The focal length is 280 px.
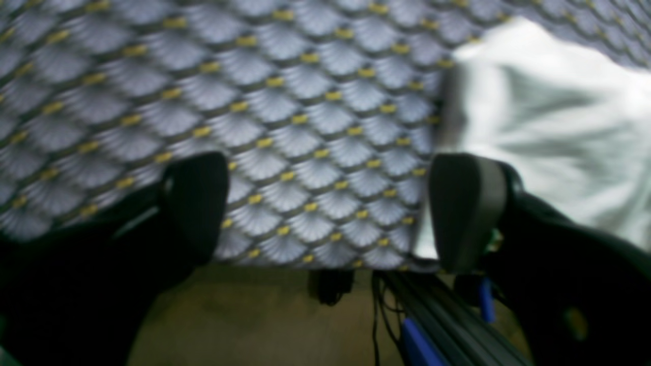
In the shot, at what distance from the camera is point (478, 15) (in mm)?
193

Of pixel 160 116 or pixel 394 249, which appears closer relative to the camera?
pixel 160 116

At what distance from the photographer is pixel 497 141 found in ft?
0.683

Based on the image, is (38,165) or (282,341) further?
(282,341)

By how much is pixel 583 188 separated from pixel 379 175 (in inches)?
7.01

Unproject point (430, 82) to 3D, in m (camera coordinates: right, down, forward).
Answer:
(0.070, -0.073, 0.195)

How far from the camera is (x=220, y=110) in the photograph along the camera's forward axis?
0.171 m

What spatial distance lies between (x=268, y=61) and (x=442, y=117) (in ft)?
0.416

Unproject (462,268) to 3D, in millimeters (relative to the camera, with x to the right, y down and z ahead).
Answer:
(37, 23, 78)

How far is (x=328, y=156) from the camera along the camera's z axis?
19.1 cm

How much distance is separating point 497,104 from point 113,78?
9.75 inches

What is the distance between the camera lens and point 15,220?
0.159 m

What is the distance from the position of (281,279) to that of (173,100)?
3.186 ft

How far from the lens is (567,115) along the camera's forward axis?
209 mm

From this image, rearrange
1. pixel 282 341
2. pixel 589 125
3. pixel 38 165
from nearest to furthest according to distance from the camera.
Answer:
pixel 38 165 → pixel 589 125 → pixel 282 341

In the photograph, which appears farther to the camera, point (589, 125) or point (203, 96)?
point (589, 125)

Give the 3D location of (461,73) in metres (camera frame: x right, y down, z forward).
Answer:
(0.091, -0.079, 0.192)

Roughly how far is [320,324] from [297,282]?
0.700 ft

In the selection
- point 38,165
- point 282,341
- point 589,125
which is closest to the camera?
point 38,165

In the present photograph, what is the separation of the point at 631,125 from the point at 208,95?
12.46 inches

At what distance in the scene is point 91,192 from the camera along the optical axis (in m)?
0.165

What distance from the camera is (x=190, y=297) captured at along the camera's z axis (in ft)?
3.268

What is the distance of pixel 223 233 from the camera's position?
18.6cm
